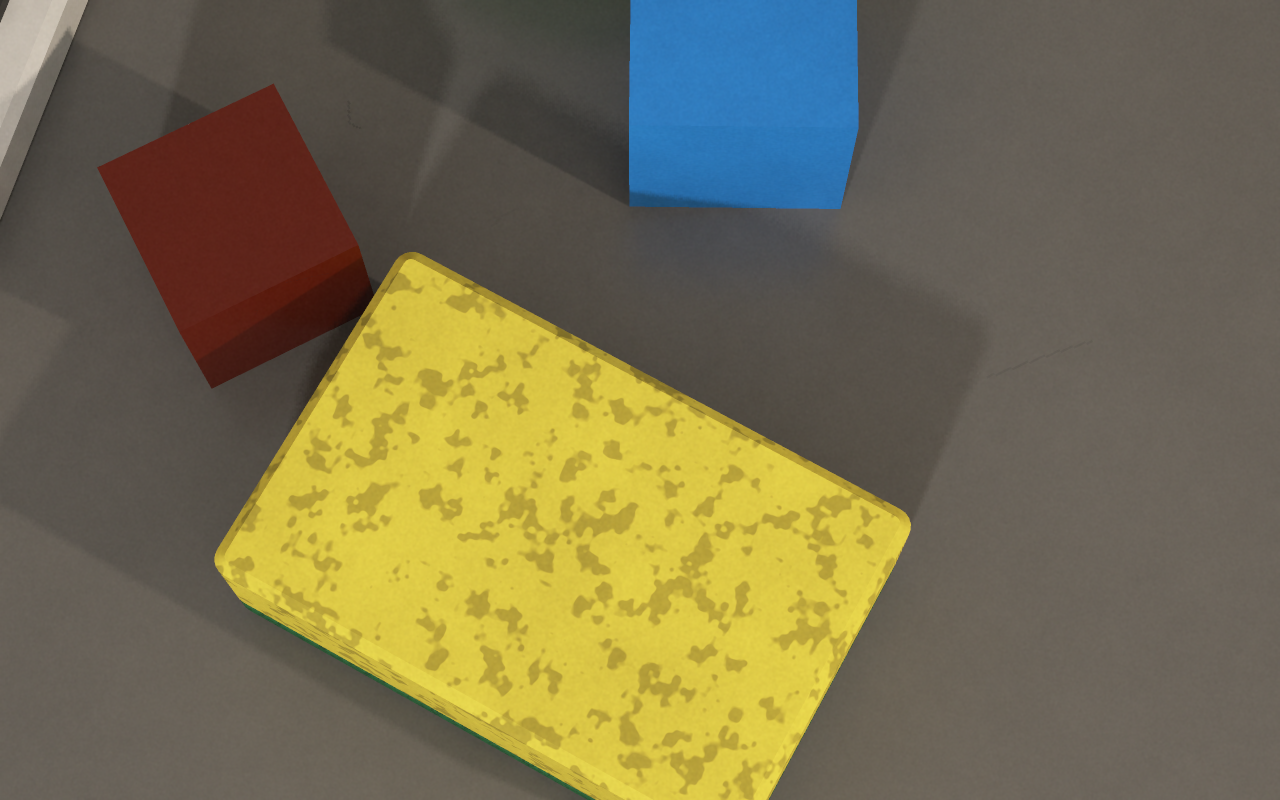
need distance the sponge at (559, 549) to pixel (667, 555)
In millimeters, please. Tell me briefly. ~18 mm
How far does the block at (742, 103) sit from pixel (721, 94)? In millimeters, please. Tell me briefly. Just about 4 mm.
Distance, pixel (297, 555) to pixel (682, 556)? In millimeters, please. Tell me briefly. My estimate is 64 mm.
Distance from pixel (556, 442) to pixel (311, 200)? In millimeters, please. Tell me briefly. Roughly 60 mm.
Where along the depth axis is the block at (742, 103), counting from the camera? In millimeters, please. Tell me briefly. Around 430 mm.
